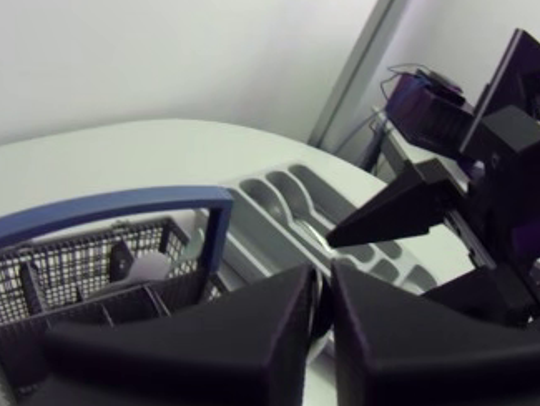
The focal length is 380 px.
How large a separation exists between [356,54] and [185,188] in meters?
0.71

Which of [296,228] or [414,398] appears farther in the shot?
[296,228]

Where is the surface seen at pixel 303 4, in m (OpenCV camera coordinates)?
(0.076, -0.525, 0.898)

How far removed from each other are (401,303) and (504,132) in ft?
0.49

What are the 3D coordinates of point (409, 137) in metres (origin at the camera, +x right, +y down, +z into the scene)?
(0.492, -0.231, 1.254)

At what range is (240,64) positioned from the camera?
88.4 cm

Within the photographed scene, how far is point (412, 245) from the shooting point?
731 mm

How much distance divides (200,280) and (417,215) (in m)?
0.21

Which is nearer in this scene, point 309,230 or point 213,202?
point 213,202

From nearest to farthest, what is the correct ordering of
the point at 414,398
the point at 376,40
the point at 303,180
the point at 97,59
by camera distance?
the point at 414,398 < the point at 97,59 < the point at 303,180 < the point at 376,40

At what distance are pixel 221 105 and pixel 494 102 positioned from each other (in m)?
0.82

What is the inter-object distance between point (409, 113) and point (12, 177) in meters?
1.22

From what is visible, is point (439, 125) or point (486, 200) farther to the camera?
point (439, 125)

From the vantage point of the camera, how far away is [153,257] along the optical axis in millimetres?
315

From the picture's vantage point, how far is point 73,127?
0.64 metres

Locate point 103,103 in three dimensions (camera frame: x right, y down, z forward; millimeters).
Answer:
(-326, -183, 661)

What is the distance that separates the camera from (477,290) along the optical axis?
0.540 ft

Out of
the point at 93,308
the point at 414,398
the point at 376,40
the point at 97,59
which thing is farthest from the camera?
the point at 376,40

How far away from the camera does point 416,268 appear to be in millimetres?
620

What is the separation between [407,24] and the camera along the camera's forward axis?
4.880 feet

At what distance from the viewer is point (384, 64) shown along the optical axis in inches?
60.78

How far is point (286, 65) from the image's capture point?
1030 mm

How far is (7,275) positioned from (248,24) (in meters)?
0.74
